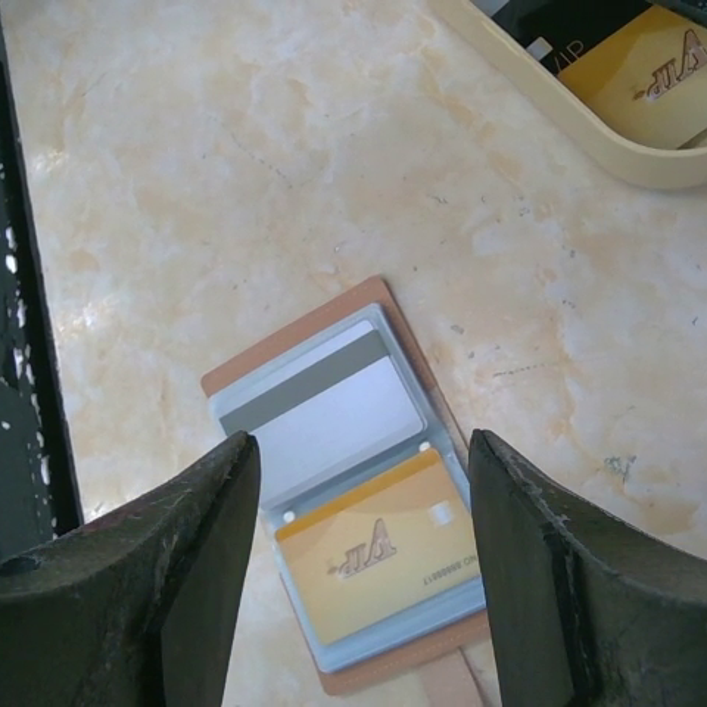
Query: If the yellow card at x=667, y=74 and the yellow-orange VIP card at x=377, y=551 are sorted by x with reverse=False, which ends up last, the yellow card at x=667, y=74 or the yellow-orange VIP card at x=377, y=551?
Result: the yellow card
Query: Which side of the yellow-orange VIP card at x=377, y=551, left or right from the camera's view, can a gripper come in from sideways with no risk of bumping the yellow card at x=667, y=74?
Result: left
